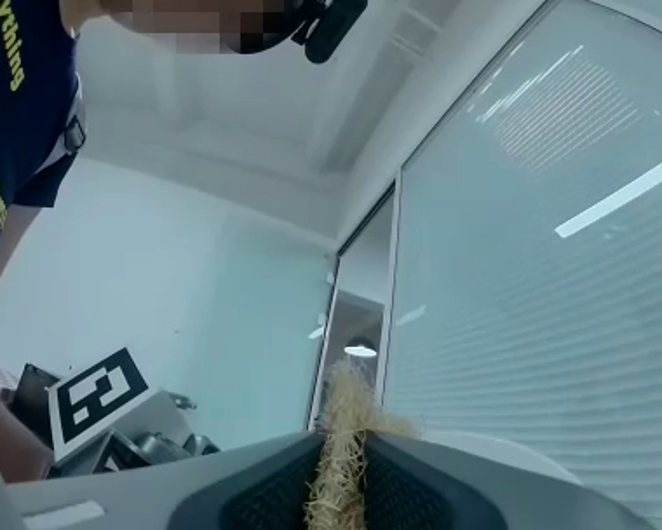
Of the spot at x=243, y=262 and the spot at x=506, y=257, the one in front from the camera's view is the spot at x=506, y=257.
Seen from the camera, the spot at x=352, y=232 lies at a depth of 1.82 m.
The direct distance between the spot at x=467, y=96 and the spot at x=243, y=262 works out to 1.57 m.
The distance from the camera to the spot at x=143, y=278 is 1.50 m.
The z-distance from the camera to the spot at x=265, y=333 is 1.60 m.
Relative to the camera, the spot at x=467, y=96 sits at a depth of 0.91 m.
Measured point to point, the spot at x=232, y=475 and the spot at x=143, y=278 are 1.85 m apart.
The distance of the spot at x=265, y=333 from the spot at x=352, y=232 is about 0.89 m.
